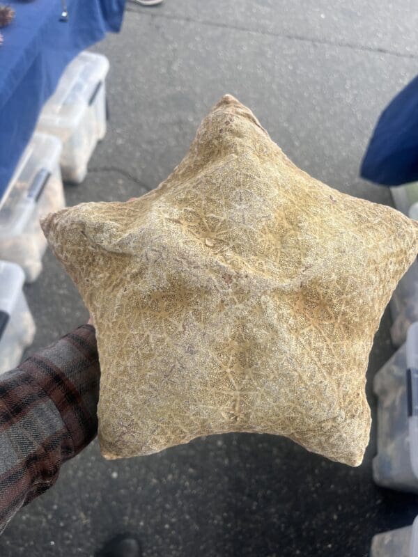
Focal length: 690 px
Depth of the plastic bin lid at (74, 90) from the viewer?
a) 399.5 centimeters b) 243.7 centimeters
b)

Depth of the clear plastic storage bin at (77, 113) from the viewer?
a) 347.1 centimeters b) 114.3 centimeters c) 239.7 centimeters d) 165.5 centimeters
c)

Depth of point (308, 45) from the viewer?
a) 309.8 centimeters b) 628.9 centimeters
a)

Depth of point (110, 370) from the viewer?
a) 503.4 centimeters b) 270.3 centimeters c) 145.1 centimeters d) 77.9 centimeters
c)

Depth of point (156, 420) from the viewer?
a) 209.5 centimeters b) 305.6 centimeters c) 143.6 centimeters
c)

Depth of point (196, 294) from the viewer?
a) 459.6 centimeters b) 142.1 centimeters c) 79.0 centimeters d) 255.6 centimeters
b)

